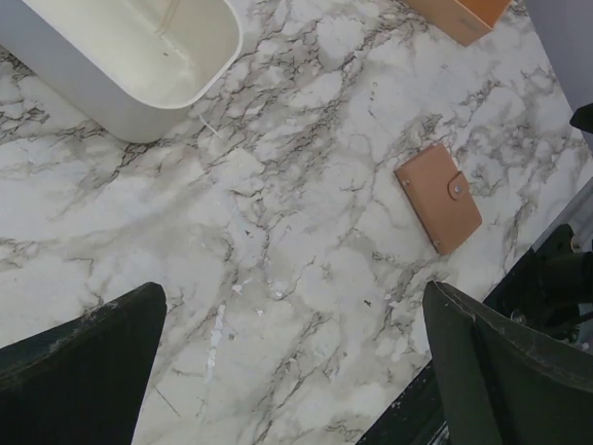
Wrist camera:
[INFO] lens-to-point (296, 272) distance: 38.7 cm
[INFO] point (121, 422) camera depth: 11.4 cm
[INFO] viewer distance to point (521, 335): 9.3 cm
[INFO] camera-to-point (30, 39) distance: 27.2 cm
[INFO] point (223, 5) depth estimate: 30.7 cm
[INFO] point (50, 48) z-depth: 26.8 cm
